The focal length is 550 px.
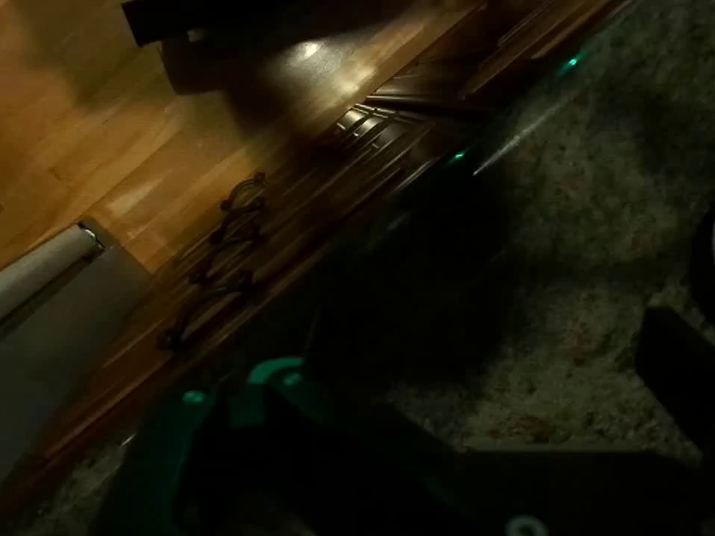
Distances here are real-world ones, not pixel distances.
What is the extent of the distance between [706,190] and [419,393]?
0.720ft

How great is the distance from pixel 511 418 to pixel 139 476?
31.4cm

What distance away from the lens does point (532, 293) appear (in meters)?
0.334

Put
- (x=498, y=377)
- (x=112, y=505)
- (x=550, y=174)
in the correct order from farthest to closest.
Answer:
1. (x=498, y=377)
2. (x=550, y=174)
3. (x=112, y=505)

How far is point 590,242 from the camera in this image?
12.98 inches

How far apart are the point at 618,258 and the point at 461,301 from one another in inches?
4.09

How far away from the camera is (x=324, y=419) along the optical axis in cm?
9.7

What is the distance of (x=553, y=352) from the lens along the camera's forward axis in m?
0.350

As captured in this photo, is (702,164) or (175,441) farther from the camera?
(702,164)

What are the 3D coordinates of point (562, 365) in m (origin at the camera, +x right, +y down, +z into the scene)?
(0.135, 0.064, 0.354)

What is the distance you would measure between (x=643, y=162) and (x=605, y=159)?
25 mm

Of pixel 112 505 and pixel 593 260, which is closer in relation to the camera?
pixel 112 505

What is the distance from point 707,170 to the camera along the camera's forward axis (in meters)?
0.325

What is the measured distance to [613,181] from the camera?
0.318 metres

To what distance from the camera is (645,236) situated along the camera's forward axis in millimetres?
333

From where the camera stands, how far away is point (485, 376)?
34.8cm

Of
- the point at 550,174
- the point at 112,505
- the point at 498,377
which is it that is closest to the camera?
the point at 112,505

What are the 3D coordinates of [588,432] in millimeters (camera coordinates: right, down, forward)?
(161, 115, 374)

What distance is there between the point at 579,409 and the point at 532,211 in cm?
14.8

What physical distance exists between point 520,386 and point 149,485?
0.306 meters

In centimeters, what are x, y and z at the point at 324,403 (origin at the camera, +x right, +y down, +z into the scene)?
(-0.6, 2.6, 10.6)

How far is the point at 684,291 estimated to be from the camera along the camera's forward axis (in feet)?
1.145

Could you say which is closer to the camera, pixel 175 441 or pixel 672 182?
pixel 175 441
